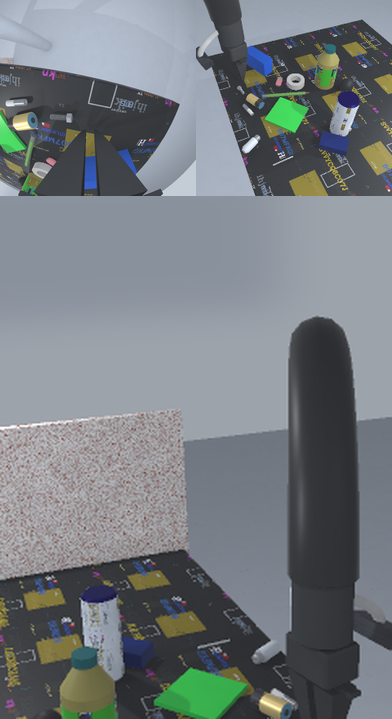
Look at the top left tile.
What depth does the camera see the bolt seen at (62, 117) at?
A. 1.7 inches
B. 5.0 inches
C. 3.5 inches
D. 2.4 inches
B

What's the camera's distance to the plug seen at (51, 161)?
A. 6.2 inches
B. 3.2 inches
A

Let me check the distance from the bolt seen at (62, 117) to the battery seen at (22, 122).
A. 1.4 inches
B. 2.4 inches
B

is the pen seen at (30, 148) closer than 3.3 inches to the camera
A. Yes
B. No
B

